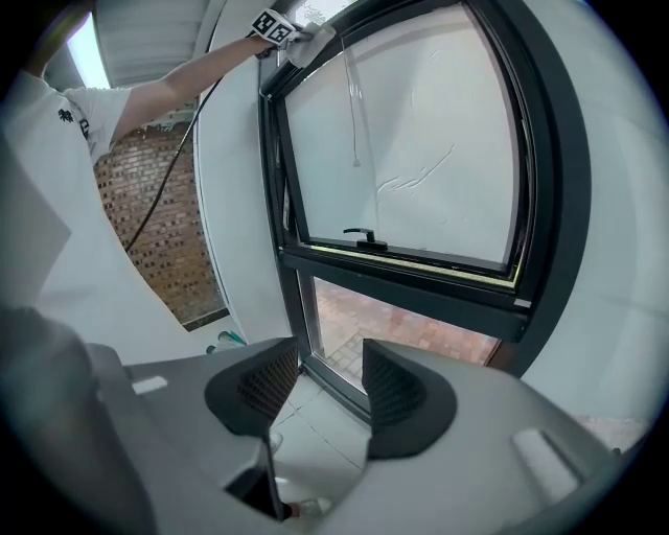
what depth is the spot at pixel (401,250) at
Somewhere near 16.7 inches.
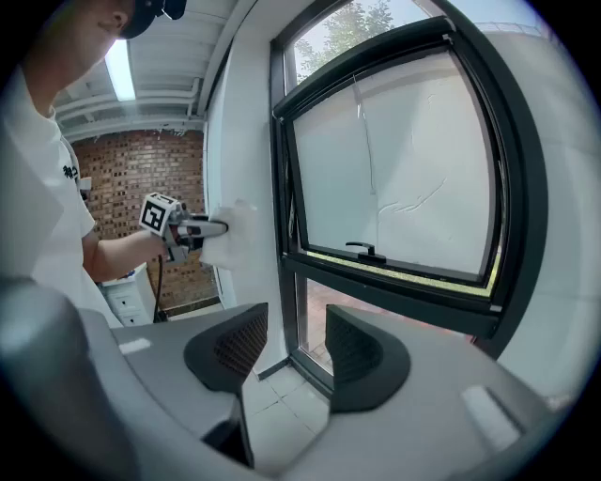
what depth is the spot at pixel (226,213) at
Somewhere near 11.9 inches.
